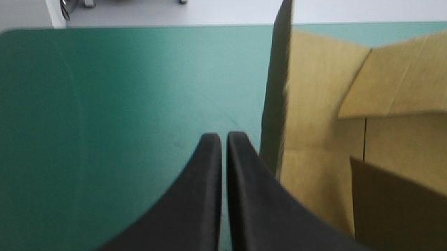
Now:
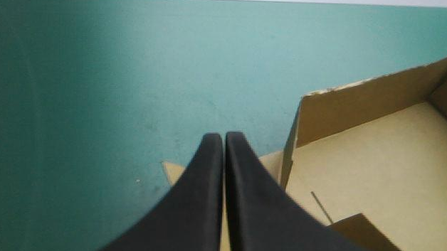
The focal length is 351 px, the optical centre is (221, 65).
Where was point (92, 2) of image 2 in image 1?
[130, 33]
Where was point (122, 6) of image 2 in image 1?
[156, 35]
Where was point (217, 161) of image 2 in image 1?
on the gripper
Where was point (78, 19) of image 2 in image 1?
[118, 49]
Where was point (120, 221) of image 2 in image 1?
hidden
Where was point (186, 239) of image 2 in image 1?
on the gripper
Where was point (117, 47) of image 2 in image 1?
[151, 73]
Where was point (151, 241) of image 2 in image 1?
on the gripper
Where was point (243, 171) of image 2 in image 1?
on the gripper
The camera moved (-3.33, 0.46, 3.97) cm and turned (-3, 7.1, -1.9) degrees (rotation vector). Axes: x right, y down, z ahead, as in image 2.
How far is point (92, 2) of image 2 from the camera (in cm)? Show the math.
In image 1: (130, 33)
Lens distortion: small
With the camera's turn undone = (130, 33) rotated by (3, -7.1, 1.9) degrees = (83, 9)
Shift in x = 83 − 92 = -9 px, too small to triangulate
Depth ≈ 61.7 cm
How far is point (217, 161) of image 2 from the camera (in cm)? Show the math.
In image 1: it moves with the camera, so can't triangulate
Depth ≈ 9.5 cm
